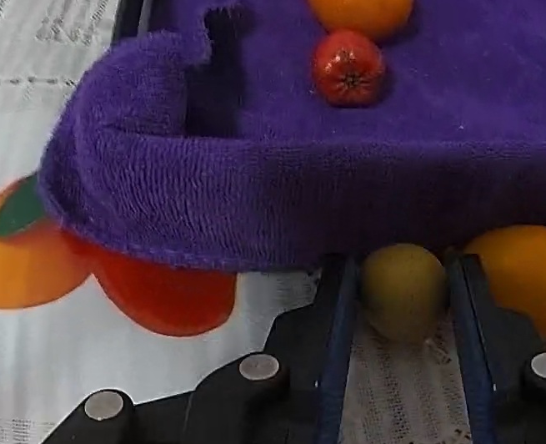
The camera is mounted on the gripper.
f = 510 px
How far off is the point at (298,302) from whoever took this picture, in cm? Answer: 13.6 centimeters
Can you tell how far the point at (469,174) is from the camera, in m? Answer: 0.121 meters
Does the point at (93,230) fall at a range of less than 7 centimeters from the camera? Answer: no
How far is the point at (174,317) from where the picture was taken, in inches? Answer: 5.1 inches
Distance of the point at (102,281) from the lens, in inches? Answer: 5.1 inches
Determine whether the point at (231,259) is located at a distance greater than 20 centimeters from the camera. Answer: no
